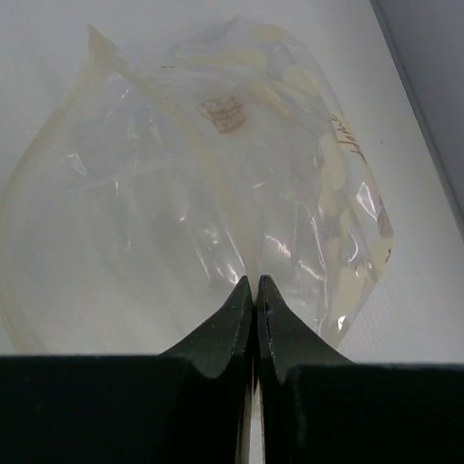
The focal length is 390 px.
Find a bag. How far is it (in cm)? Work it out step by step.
Pixel: (190, 169)
Edges: (5, 192), (373, 178)
Apparent size = √((373 - 5)² + (192 - 178)²) = 368 px
Actual size ≈ 27.5 cm
Distance = focal length × actual size / apparent size = 390 × 27.5 / 368 = 29.1 cm
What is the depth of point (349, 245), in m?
0.30
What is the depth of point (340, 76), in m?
0.33
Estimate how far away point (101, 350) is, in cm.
26.7
